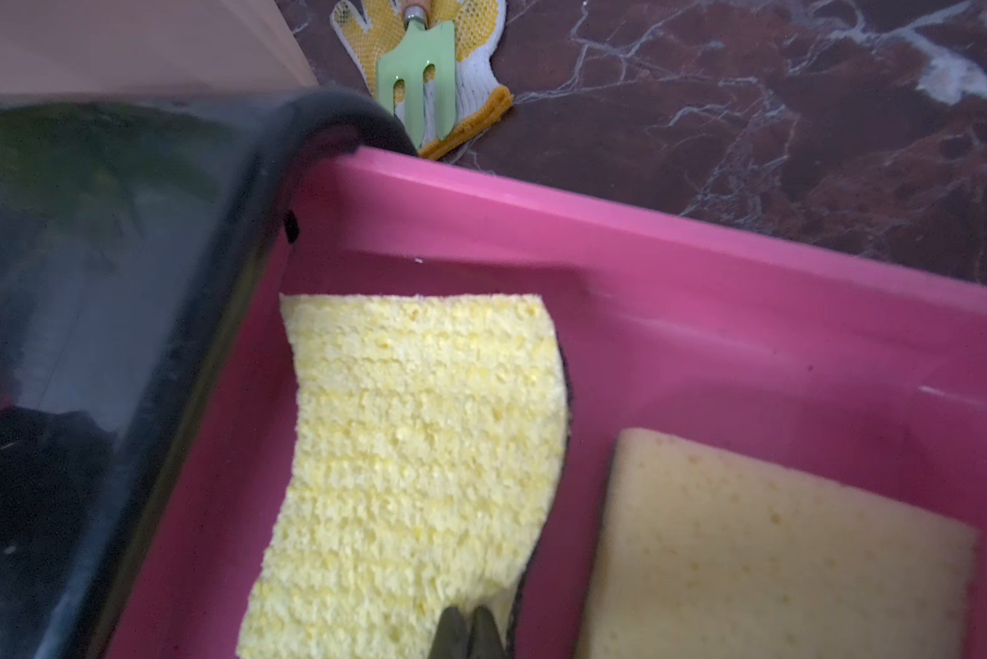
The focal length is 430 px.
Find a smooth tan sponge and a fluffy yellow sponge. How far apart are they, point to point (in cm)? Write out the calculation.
Smooth tan sponge: at (759, 591), depth ≈ 9.0 cm
Fluffy yellow sponge: at (420, 444), depth ≈ 10.0 cm
Offset across the image ≈ 7.8 cm
Depth offset = 10.0 - 9.0 = 1.0 cm
Total distance = √(offset across the image² + depth offset²) = √(7.8² + 1.0²) = 7.9 cm
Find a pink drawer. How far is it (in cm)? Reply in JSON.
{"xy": [725, 312], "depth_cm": 11.0}
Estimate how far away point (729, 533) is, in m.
0.092
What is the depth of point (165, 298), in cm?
8.2
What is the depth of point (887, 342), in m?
0.101
